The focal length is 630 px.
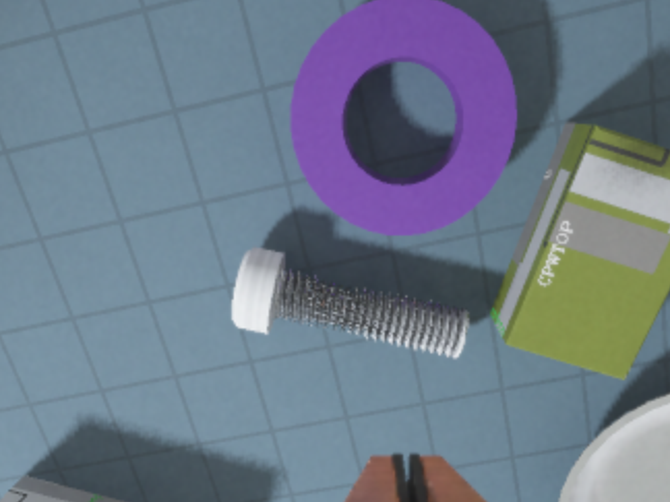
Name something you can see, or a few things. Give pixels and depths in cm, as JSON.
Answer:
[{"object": "box", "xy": [602, 248], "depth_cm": 16.5}, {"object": "bolt", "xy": [342, 308], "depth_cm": 18.8}]

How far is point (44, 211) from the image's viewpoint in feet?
0.674

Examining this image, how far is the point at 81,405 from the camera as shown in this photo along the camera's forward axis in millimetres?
219

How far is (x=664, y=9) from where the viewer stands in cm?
18.0

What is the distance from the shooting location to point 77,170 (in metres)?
0.202

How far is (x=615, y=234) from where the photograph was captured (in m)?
0.164

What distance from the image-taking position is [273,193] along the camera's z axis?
7.82 inches

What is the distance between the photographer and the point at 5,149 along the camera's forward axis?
7.96 inches
